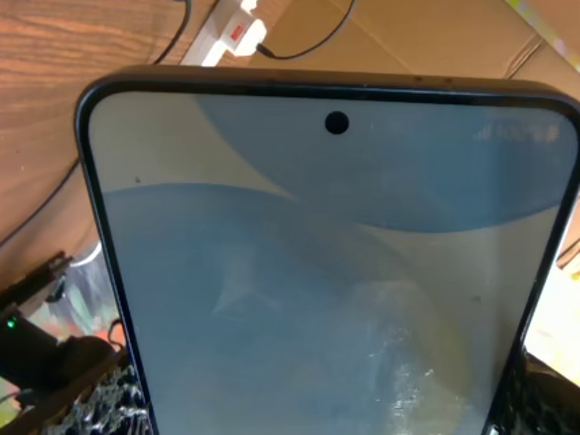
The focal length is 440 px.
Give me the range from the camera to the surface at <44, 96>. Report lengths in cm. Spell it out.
Thirty-four centimetres
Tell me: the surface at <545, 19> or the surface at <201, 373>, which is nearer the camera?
The surface at <201, 373>
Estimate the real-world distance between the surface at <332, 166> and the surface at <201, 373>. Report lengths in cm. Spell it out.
Five centimetres
